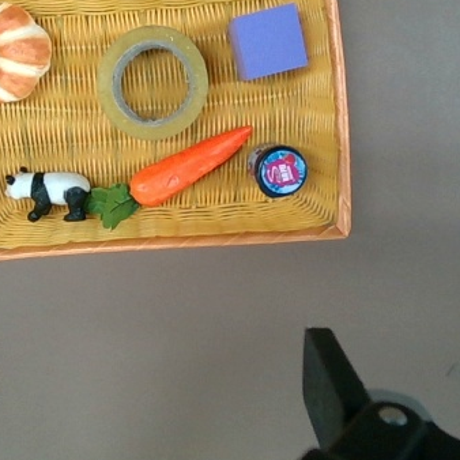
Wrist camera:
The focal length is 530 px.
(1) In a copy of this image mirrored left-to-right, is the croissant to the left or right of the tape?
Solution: right
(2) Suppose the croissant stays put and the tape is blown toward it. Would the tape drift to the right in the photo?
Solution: no
